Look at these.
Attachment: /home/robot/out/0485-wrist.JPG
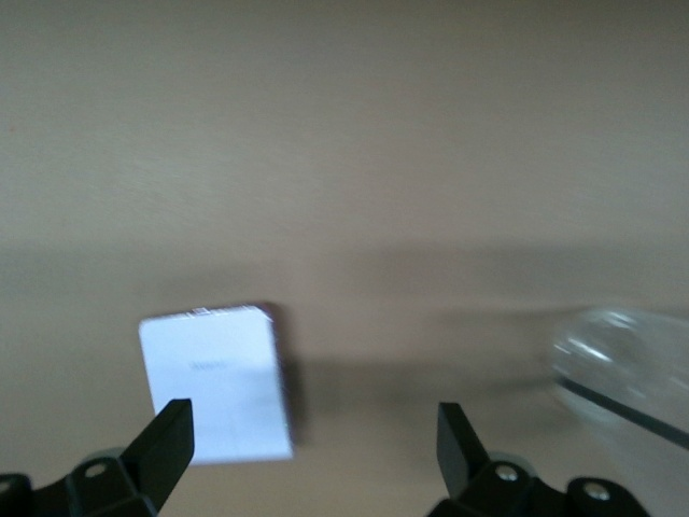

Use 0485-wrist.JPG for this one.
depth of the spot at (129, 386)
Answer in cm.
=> 24.8
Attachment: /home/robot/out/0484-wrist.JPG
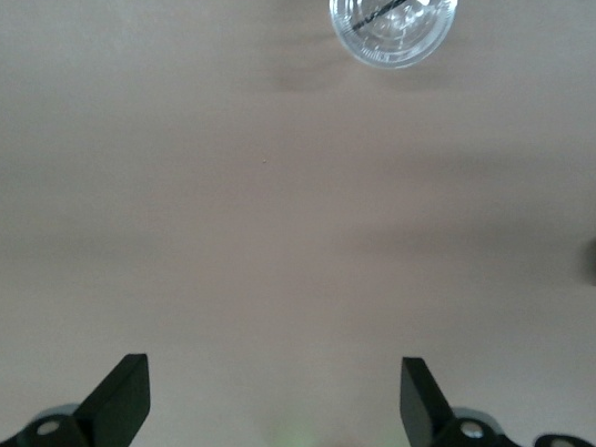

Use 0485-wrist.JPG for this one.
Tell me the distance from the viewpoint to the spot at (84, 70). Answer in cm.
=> 23.1
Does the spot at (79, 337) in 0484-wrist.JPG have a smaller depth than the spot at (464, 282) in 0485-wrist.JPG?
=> No.
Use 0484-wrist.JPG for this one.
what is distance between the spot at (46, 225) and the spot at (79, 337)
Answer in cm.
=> 16.6
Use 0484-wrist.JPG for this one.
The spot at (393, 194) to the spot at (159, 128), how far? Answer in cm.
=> 28.9
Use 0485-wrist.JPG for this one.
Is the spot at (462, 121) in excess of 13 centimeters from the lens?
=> Yes.
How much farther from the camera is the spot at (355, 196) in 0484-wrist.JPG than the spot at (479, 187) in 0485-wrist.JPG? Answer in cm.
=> 29.9
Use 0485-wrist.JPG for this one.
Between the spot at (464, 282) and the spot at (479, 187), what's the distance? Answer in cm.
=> 5.2
